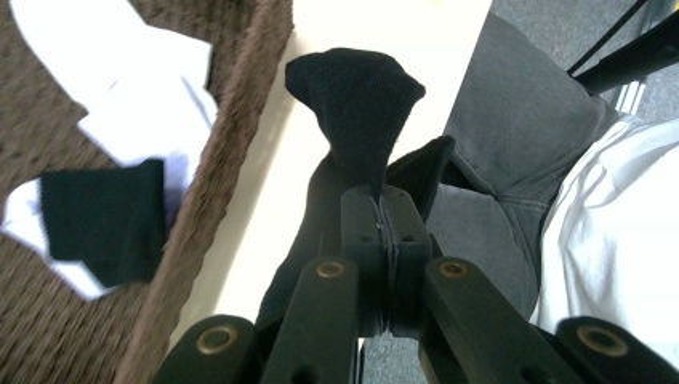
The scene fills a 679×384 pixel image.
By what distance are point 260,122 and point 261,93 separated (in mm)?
45

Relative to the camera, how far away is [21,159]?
0.281 m

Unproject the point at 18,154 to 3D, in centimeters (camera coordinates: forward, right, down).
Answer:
(28.0, -26.0, -3.0)

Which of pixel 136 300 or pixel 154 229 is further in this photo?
pixel 136 300

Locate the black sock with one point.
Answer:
(357, 112)

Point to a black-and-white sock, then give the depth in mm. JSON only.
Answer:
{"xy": [100, 220], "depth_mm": 263}

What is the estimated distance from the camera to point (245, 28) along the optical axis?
12.00 inches

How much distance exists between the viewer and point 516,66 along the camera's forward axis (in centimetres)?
43.8

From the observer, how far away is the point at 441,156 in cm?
15.4

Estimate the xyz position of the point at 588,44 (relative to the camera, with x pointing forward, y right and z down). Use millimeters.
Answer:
(1160, 846, -498)

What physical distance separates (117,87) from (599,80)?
689 millimetres

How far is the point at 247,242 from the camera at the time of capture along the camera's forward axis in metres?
0.317

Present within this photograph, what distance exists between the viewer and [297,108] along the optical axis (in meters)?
0.320

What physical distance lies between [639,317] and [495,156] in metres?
0.237

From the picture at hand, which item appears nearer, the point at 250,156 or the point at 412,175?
the point at 412,175

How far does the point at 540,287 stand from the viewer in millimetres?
447

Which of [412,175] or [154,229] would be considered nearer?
[412,175]

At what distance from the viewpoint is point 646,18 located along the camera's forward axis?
1.197 meters

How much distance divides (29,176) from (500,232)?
1.680ft
